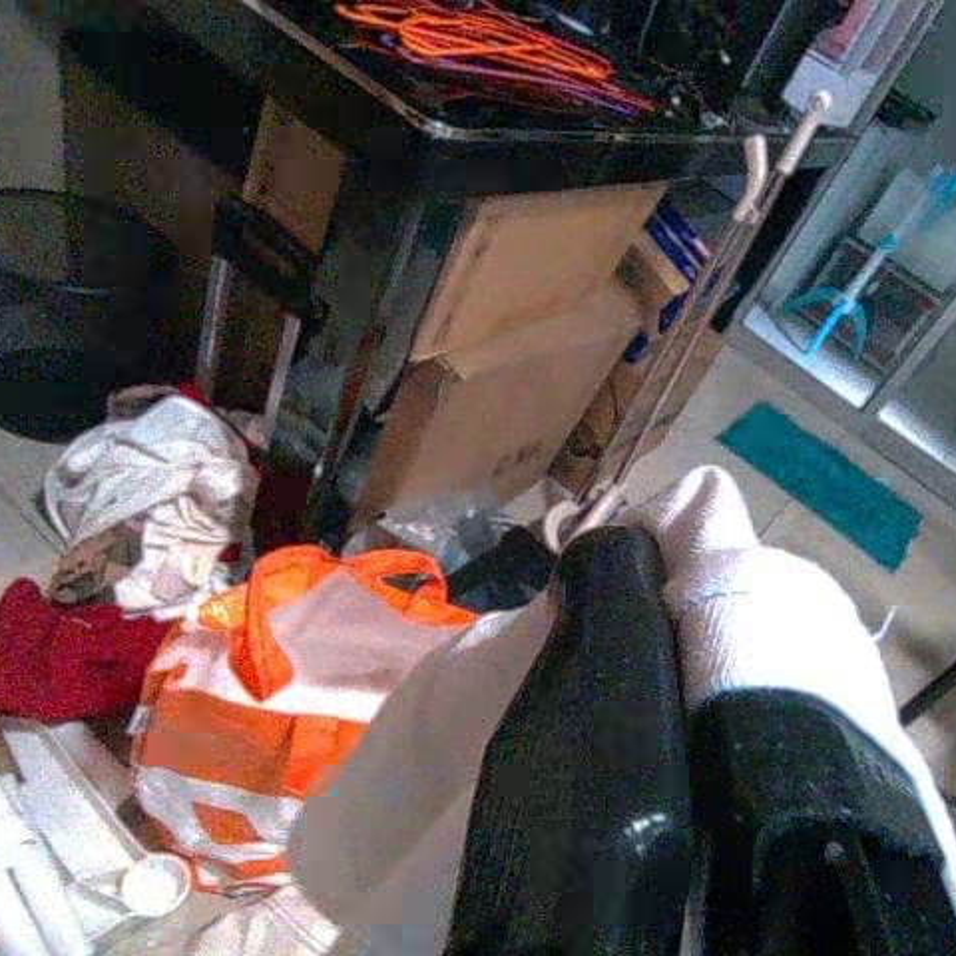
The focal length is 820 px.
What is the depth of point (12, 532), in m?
0.990
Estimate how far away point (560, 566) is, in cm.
9.4
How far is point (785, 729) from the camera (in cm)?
6.3
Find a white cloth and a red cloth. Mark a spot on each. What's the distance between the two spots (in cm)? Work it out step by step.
White cloth: pixel (166, 473), depth ~ 96.4 cm
Red cloth: pixel (50, 662), depth ~ 84.1 cm
Gap across the image ~ 20.4 cm
Depth gap = 96.4 - 84.1 = 12.3 cm
Total distance = sqrt(gap across the image**2 + depth gap**2) = sqrt(20.4**2 + 12.3**2) = 23.8 cm
